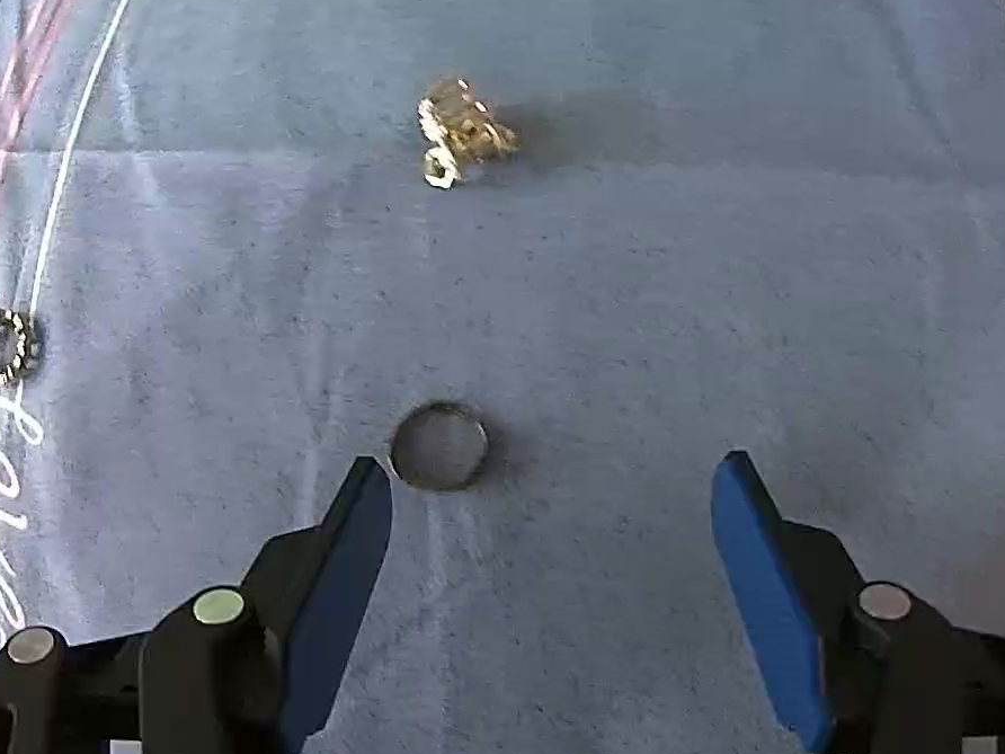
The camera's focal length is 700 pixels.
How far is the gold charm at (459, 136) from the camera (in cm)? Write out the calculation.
True size ≈ 2.0 cm
Endpoints: (434, 87), (474, 164)
Size in pixels = sqrt((474 - 434)^2 + (164 - 87)^2) = 87 px
Depth = focal length * true size / size in pixels = 700 * 2.0 / 87 = 16.1 cm
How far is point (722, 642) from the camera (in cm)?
13.4
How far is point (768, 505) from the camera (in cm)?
9.8
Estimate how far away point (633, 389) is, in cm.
15.0
